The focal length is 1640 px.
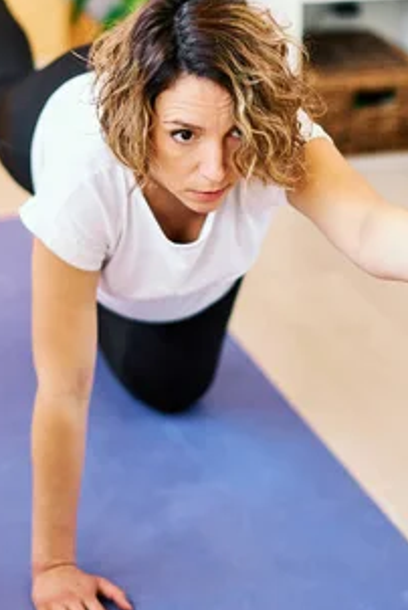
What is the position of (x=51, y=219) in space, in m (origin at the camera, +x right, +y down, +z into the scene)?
(-0.18, -0.10, 1.90)

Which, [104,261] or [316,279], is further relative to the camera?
[316,279]

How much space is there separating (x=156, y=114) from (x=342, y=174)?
0.30m

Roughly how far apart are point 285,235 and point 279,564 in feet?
3.85

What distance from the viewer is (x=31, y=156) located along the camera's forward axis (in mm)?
2350

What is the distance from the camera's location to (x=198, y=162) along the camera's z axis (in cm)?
169

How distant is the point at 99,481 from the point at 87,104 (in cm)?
64

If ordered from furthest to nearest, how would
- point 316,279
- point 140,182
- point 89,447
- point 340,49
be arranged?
point 340,49
point 316,279
point 89,447
point 140,182

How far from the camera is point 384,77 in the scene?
11.5 ft

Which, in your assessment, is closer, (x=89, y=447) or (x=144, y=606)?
(x=144, y=606)

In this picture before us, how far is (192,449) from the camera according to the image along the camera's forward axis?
8.05ft

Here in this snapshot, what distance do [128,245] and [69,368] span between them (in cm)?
19

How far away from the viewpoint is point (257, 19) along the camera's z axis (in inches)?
66.1

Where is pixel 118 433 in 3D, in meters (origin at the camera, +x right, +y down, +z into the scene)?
(-0.13, 0.19, 2.50)

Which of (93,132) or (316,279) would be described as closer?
(93,132)

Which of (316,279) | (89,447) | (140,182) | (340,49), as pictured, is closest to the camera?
(140,182)

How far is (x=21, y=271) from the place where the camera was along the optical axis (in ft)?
10.2

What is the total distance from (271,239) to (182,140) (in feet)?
4.98

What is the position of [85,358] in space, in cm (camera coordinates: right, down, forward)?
(-14, 6, 192)

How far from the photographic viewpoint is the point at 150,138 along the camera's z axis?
5.60ft

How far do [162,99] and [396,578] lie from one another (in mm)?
774

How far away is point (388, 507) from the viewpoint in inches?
90.5

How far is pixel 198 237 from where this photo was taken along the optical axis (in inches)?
80.8
